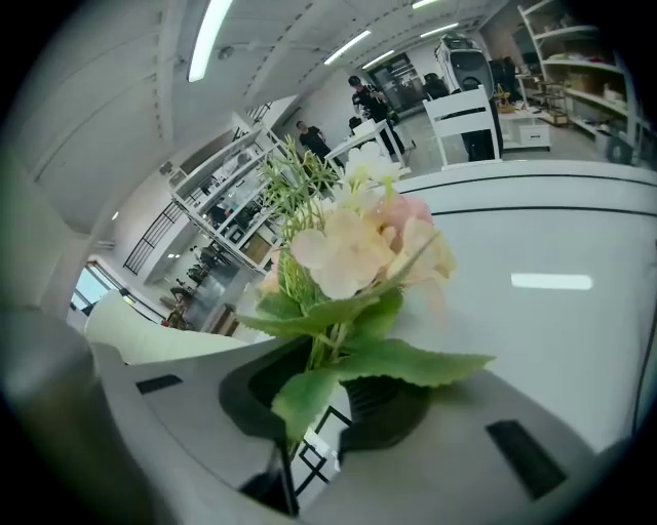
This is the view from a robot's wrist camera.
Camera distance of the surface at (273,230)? 255.4 centimeters or so.
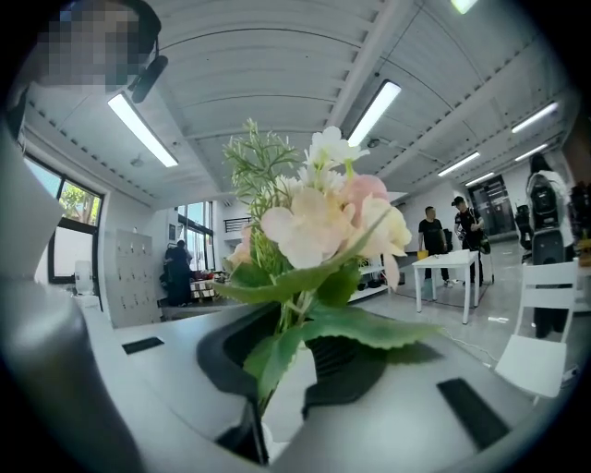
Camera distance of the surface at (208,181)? 261.0 centimeters or so.
